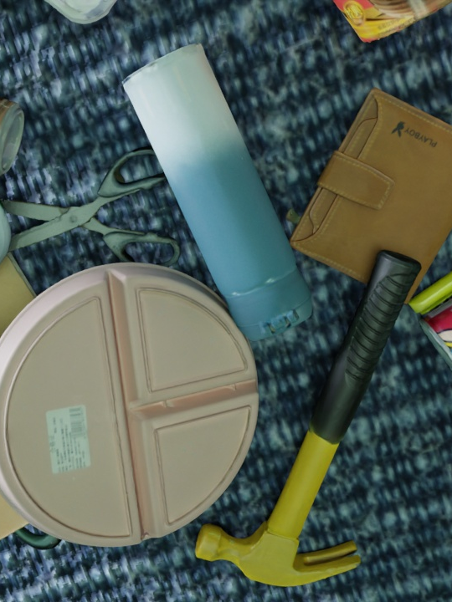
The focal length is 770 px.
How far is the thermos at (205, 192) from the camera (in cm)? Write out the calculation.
Edge pixels: (158, 59), (286, 330)
Real size parallel to the image plane ≈ 22.2 cm
Apparent size = sqrt((286 - 158)^2 + (330 - 59)^2) = 300 px
Distance = focal length * real size / apparent size = 770 * 22.2 / 300 = 57.0 cm
